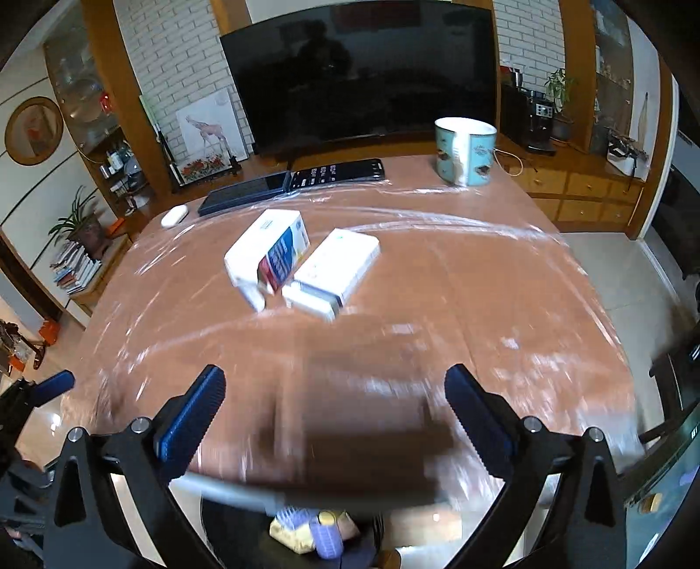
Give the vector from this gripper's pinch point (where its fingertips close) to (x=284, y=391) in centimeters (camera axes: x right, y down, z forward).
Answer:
(-4.2, 3.8, 6.8)

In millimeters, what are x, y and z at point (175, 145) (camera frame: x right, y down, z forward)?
(-1102, -1022, 1391)

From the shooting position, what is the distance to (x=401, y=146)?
116.4 centimetres

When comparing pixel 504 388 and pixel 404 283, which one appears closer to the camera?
pixel 504 388

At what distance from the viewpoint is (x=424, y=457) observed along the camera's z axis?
14.7 centimetres

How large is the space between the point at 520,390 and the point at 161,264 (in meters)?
0.468

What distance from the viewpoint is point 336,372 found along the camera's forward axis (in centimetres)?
20.0

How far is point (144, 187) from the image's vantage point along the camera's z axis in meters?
1.434

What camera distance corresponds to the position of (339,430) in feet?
0.561

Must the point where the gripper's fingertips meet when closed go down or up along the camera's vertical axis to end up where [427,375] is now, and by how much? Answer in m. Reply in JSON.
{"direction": "down", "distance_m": 0.022}

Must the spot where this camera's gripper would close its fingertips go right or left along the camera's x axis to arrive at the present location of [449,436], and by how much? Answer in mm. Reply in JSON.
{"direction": "right", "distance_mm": 75}

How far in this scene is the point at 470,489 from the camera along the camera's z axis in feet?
0.408

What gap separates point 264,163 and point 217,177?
287 mm

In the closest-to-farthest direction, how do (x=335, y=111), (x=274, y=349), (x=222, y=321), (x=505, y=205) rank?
(x=274, y=349), (x=222, y=321), (x=505, y=205), (x=335, y=111)

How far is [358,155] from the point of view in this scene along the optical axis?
1163 mm

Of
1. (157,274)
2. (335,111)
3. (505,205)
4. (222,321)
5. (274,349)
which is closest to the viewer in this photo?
(274,349)

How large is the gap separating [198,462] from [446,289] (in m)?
0.261

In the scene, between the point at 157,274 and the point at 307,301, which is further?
the point at 157,274

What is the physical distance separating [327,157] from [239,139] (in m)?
0.675

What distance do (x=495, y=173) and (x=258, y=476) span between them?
0.482 m

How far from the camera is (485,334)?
7.58 inches

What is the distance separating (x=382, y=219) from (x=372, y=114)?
1067 mm

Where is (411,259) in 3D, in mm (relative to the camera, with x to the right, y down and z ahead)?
(74, -35, 257)

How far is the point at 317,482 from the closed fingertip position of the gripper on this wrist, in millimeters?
92

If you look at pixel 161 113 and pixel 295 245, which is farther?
pixel 161 113

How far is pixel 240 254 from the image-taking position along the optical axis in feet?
0.796

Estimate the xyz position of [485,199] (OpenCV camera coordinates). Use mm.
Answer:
(197, -126, 301)
